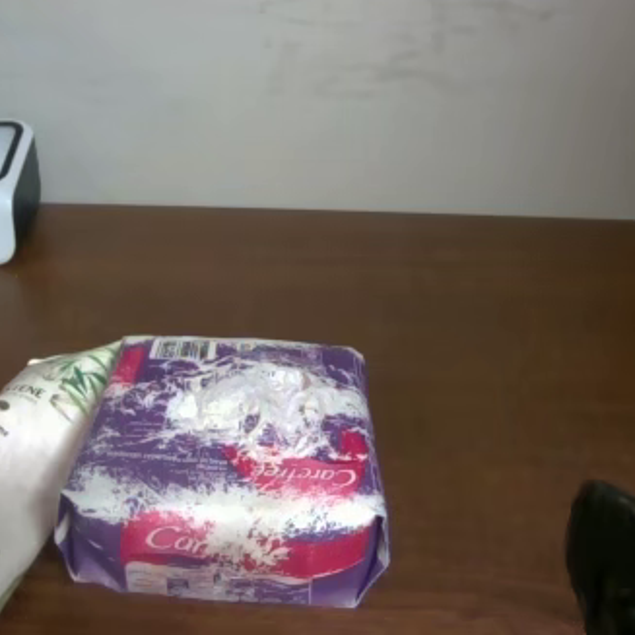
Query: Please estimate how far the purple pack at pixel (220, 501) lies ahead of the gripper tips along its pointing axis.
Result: 4.4 in
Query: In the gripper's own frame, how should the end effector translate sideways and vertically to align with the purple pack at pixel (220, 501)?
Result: 0.3 in left; 4.1 in down
